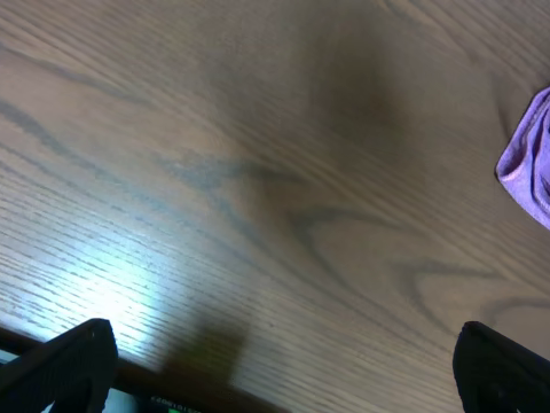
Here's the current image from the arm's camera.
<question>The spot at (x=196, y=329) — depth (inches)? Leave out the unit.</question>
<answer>11.9</answer>
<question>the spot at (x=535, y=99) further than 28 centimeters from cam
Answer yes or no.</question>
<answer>Yes.</answer>
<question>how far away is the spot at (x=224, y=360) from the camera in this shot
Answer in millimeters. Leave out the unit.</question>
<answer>305</answer>
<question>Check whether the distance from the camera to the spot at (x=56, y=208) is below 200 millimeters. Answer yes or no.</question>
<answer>No.</answer>
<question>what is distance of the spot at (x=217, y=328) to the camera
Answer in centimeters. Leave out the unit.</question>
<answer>30.5</answer>
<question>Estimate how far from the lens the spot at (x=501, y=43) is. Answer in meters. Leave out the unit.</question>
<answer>0.363</answer>
